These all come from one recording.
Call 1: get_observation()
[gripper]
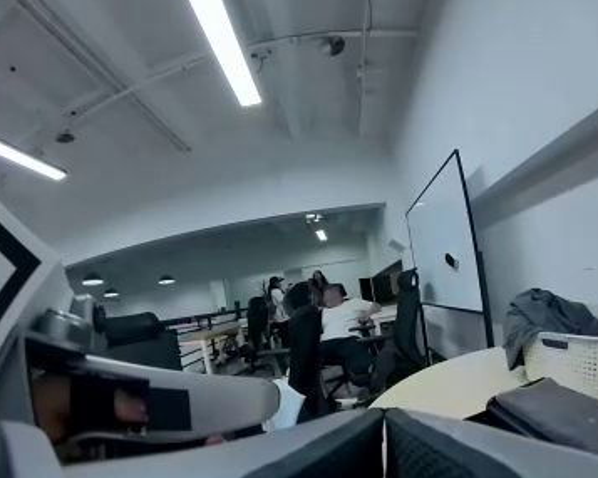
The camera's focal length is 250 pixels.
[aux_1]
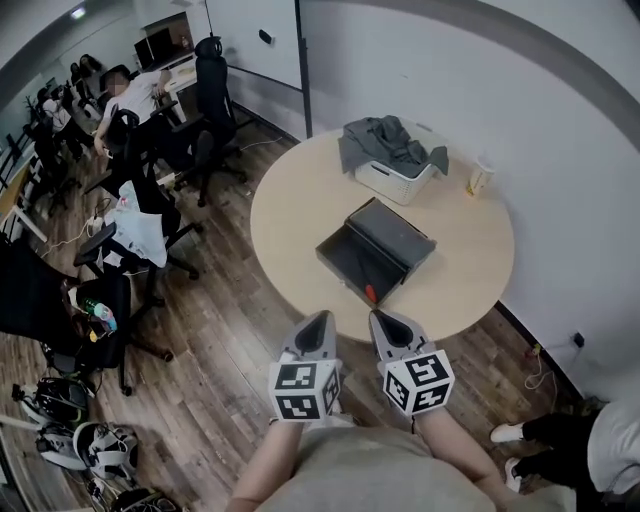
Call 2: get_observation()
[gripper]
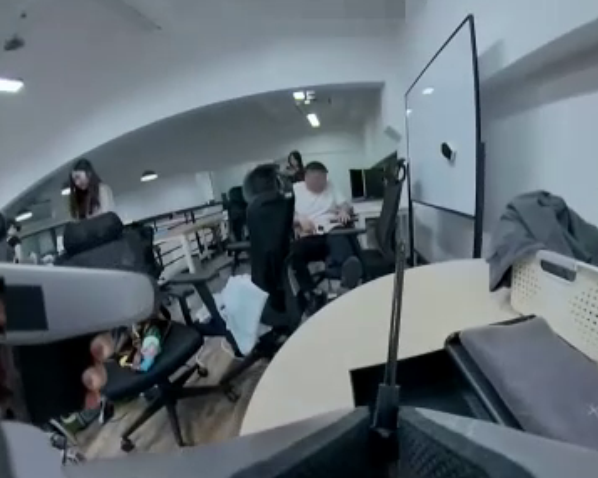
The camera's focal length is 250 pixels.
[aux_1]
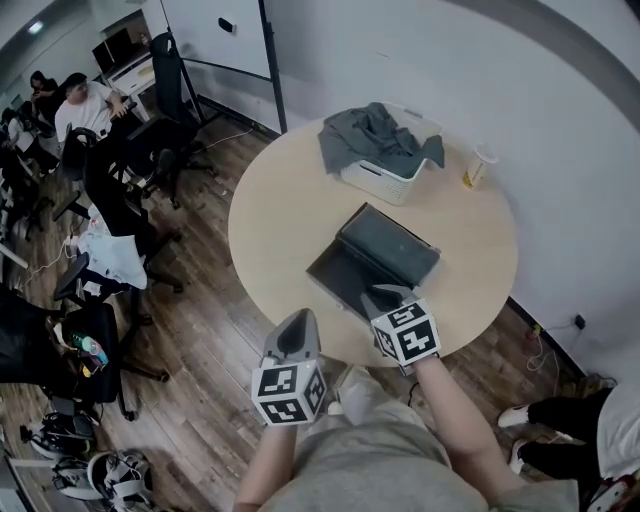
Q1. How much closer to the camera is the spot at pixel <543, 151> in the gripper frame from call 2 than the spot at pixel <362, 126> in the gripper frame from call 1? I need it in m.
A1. 2.50 meters

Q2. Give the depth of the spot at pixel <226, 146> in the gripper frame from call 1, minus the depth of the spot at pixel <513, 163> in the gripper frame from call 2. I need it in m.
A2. 2.84 meters

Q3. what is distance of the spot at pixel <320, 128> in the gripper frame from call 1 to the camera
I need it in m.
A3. 3.54 meters

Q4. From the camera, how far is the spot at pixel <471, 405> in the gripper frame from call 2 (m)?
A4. 0.18 meters

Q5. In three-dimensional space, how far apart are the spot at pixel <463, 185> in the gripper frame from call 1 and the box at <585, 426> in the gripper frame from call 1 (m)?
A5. 1.22 meters

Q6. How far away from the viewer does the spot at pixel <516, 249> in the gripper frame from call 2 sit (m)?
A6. 0.31 meters

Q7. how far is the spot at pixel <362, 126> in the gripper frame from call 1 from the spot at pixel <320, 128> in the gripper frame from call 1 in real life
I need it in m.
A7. 0.61 meters

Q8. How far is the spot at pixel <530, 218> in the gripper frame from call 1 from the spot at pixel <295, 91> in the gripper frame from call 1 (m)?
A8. 2.64 meters

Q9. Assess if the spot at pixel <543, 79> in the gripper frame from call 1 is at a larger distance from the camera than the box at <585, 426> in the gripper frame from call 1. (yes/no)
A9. Yes

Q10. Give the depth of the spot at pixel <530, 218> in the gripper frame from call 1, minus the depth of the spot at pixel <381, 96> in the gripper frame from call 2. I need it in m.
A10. -1.84 meters

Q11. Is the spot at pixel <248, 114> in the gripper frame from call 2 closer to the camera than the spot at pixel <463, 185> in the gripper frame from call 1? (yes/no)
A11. No

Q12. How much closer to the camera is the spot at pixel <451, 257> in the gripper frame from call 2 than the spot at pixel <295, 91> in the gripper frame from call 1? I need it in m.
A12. 0.96 meters

